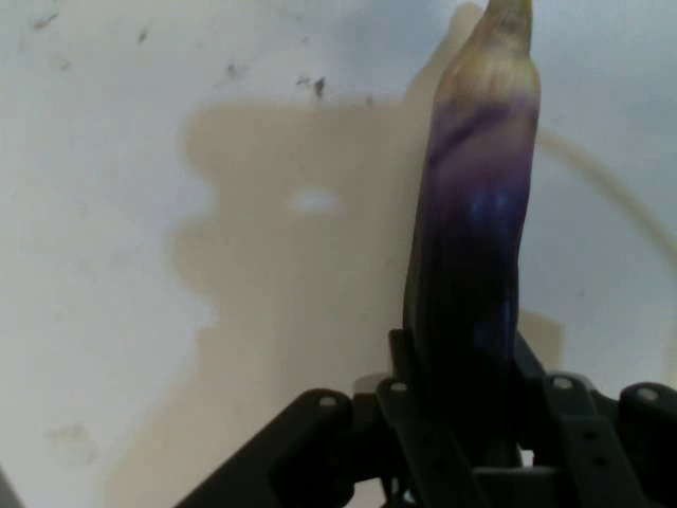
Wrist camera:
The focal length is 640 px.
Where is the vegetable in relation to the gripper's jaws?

Between the jaws

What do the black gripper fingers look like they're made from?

They look like black plastic or painted metal, with small round fasteners at the joints.

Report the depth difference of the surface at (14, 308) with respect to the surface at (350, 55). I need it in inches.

1.7 inches

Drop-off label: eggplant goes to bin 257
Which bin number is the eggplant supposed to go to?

Bin 257

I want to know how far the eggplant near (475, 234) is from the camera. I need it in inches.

5.9 inches

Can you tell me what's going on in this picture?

A black robotic gripper has a dark purple eggplant with a pale top between its jaws, above a white, slightly marked surface with shadows on it.

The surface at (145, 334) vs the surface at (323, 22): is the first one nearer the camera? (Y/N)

N

